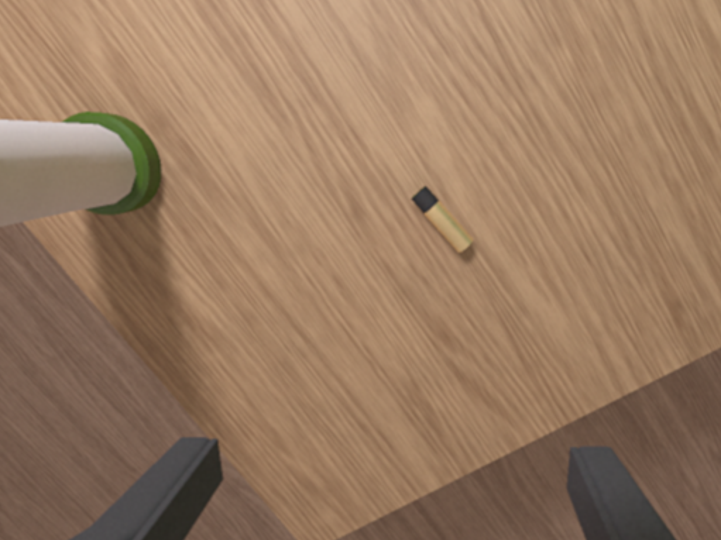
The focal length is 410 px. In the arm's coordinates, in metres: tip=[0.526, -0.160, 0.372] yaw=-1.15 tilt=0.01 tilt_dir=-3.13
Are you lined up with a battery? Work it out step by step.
Battery: at (442, 219)
Going straight down, the gripper lands at: (429, 214)
Offset right in the image ~ 0.011 m
Offset up in the image ~ -0.004 m
Image right, in the arm's axes = (cos(yaw), sin(yaw)) = (cos(-1.15), sin(-1.15)) = (0.408, -0.913)
Image up, in the arm's axes = (-sin(yaw), cos(yaw)) = (0.913, 0.408)
Move = offset right * image right + offset up * image up = 0.011 * (0.408, -0.913) + (-0.004) * (0.913, 0.408) = (0.001, -0.012) m
New position = tip + move = (0.526, -0.160) + (0.001, -0.012) = (0.527, -0.172) m
Length of the move = sqrt(0.001**2 + (-0.012)**2) = 0.012 m
Lined up (within 0.02 m)? 0.012 < 0.02, so yes
